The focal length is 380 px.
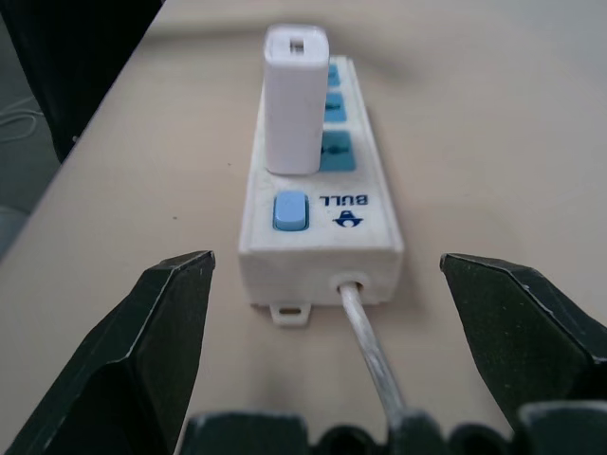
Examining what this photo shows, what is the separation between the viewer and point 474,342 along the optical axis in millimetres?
88

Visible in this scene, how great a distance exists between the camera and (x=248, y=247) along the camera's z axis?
125mm

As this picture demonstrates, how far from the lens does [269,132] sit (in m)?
0.141

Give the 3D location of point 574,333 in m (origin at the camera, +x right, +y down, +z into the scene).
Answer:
(0.045, 0.017, 0.061)

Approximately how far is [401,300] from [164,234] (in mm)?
110

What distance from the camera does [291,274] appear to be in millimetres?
130

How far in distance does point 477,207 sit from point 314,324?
0.351 feet

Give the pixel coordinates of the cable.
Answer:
(369, 346)

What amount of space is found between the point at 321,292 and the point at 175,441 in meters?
0.074

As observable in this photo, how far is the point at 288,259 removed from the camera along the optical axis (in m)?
0.126

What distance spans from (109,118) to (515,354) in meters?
0.268

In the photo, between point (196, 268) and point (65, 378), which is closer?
point (65, 378)

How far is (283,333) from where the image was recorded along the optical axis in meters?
0.141

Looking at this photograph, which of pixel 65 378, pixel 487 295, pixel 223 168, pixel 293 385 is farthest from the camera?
pixel 223 168

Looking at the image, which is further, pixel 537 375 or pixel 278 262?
pixel 278 262

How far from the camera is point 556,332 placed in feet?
0.207

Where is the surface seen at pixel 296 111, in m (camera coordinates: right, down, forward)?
(-0.001, -0.042, 0.135)

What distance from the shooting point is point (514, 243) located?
17.2 cm
